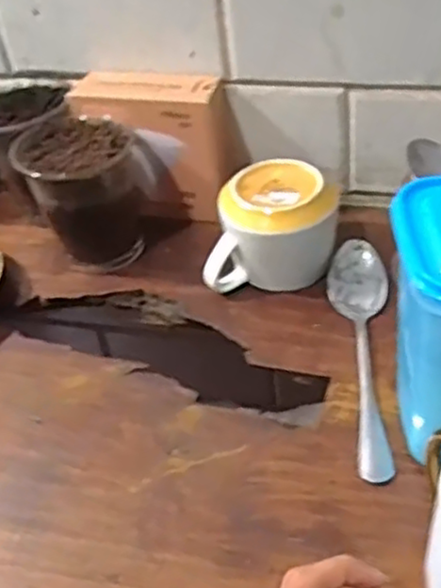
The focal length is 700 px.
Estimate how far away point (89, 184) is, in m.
0.529
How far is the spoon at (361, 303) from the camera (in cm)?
48.4
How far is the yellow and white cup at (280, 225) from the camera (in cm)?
54.0
